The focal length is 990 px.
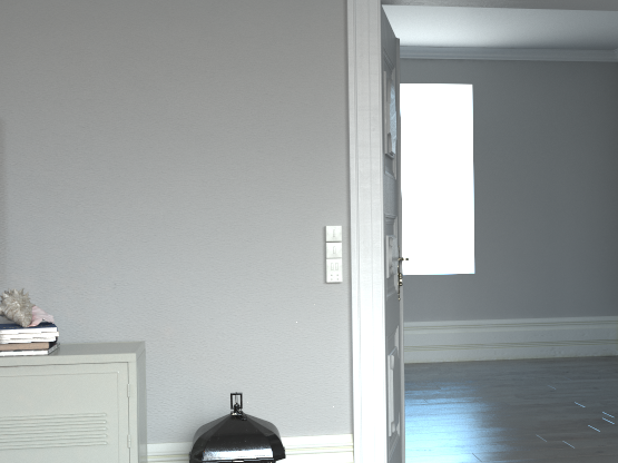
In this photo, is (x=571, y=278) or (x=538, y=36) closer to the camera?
(x=538, y=36)

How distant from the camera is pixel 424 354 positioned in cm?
854

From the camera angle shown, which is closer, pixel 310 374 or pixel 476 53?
pixel 310 374

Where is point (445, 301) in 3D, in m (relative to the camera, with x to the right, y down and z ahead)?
(1.20, 0.61, 8.60)

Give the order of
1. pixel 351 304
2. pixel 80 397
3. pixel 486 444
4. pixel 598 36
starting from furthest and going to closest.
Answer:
pixel 598 36 → pixel 486 444 → pixel 351 304 → pixel 80 397

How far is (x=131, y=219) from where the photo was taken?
12.3 ft

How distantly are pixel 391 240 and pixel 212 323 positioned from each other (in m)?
0.90

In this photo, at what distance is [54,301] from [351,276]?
1104mm

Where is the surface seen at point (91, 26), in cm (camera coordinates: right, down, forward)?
(-79, -76, 375)

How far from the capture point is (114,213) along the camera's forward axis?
12.3 feet

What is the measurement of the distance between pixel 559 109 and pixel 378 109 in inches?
208

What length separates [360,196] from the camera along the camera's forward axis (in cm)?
380

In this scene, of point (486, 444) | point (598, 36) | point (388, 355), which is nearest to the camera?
point (388, 355)

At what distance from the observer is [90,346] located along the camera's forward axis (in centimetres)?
349

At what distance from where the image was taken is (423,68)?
28.2ft

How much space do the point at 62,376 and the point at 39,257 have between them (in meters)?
0.66

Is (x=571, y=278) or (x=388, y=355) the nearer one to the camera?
(x=388, y=355)

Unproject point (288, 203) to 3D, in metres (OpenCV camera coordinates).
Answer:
(-0.07, -0.11, 3.81)

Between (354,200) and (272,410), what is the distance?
2.83 feet

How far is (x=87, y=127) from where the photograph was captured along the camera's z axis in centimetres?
375

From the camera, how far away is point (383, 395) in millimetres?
3821

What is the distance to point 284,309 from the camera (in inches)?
150

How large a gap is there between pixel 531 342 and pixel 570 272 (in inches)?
28.6
